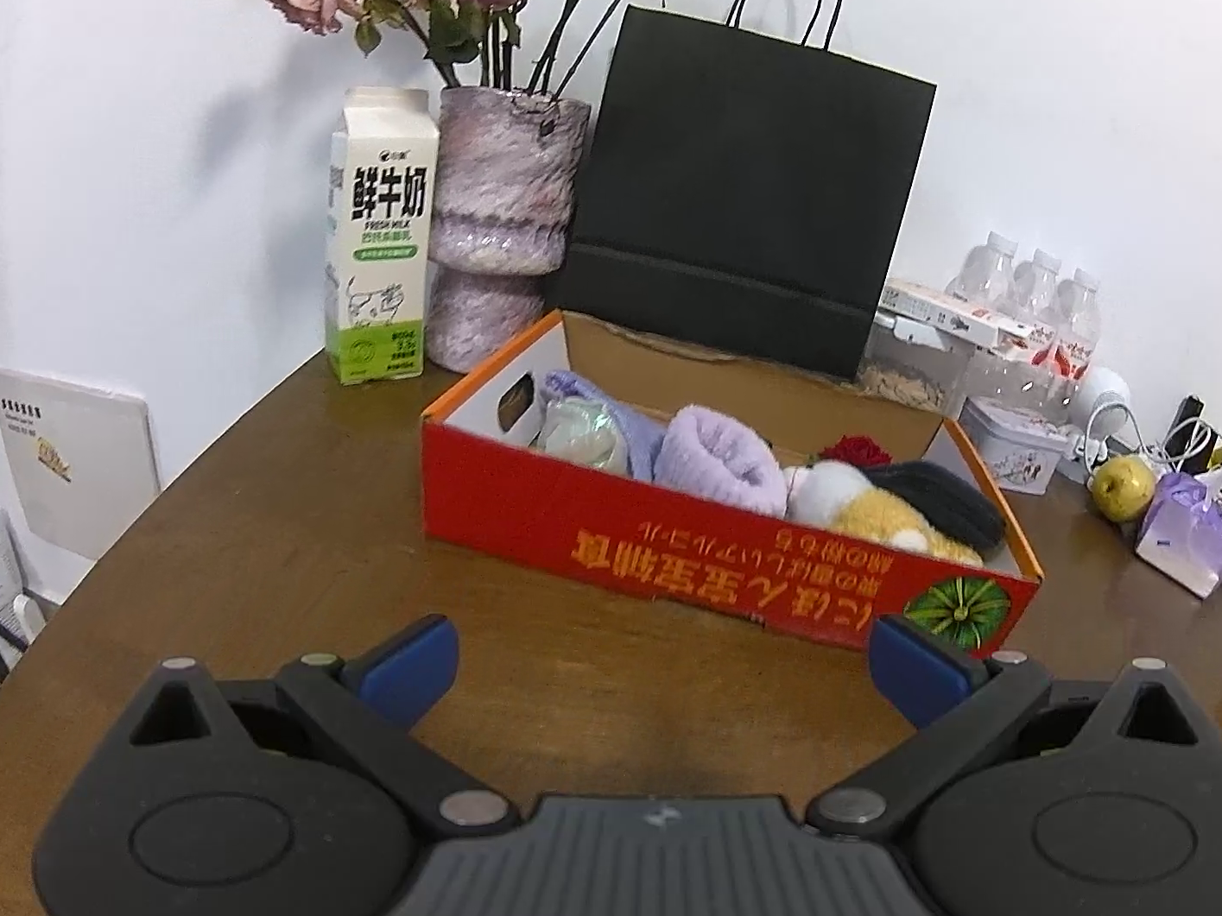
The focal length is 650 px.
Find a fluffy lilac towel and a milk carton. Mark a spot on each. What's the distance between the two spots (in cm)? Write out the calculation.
Fluffy lilac towel: pixel (712, 456), depth ≈ 35.7 cm
Milk carton: pixel (387, 136), depth ≈ 39.1 cm
Offset across the image ≈ 32.3 cm
Depth offset = 39.1 - 35.7 = 3.4 cm
Straight-line distance = √(offset across the image² + depth offset²) = √(32.3² + 3.4²) = 32.5 cm
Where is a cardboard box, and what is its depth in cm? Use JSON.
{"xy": [502, 498], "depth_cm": 30.9}
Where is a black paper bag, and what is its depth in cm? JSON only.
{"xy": [746, 175], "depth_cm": 45.6}
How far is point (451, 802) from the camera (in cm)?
6.0
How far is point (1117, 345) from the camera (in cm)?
63.3
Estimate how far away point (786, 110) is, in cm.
43.2
